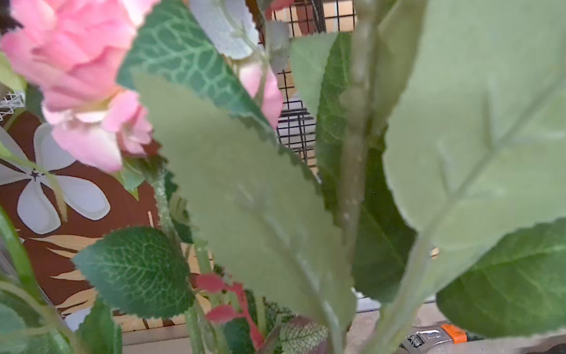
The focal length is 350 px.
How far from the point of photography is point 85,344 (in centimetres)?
13.6

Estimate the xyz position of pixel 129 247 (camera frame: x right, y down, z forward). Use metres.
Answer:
(-0.048, 0.021, 0.118)

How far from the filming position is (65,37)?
93mm

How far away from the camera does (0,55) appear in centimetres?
10.9

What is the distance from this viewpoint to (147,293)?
0.12m

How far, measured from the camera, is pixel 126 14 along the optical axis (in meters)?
0.09

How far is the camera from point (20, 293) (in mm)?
121

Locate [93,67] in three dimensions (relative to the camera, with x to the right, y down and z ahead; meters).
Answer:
(-0.046, -0.025, 0.094)

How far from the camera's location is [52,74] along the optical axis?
96 millimetres

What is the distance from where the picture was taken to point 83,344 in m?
0.14

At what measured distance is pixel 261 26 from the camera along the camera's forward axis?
0.12 metres

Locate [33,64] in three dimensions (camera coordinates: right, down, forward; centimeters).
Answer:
(-6.1, -2.6, 9.6)
